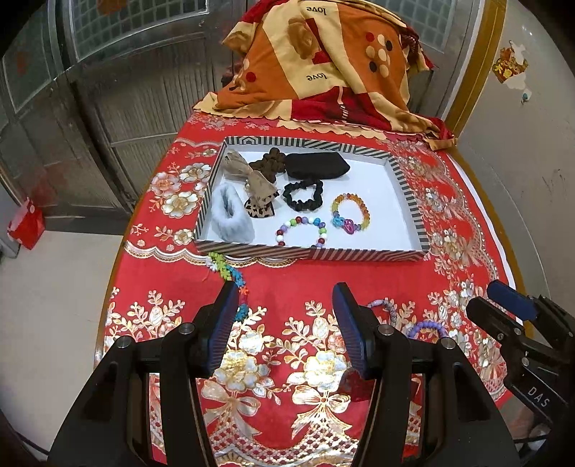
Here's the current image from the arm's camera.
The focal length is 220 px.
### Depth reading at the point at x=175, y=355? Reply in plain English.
It's about 0.062 metres away.

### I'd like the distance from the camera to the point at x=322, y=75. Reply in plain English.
Maybe 0.490 metres.

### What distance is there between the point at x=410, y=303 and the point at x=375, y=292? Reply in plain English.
They're about 0.060 metres apart.

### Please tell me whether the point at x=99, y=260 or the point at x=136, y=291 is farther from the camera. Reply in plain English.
The point at x=99, y=260 lies farther out.

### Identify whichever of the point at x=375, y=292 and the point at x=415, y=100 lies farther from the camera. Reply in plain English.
Farther: the point at x=415, y=100

